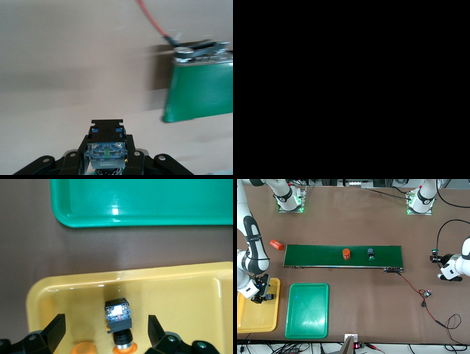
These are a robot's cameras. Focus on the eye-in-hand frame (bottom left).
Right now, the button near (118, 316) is 4 cm from the gripper tips.
